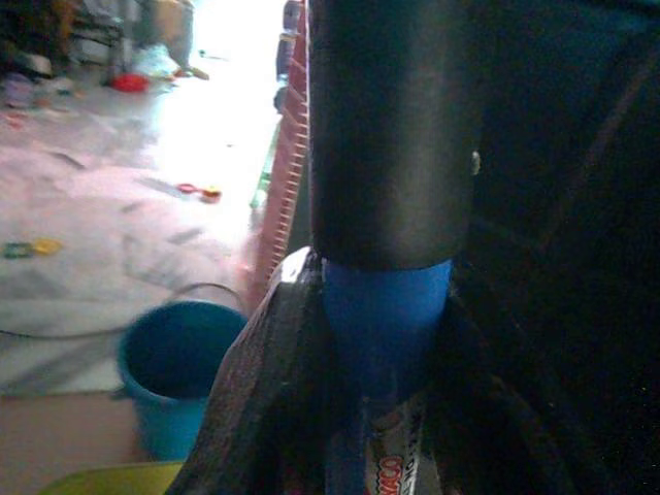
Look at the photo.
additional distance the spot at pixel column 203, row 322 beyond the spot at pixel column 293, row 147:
14 cm.
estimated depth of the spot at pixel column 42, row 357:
96 cm.
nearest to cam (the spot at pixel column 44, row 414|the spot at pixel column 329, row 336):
The spot at pixel column 329, row 336.
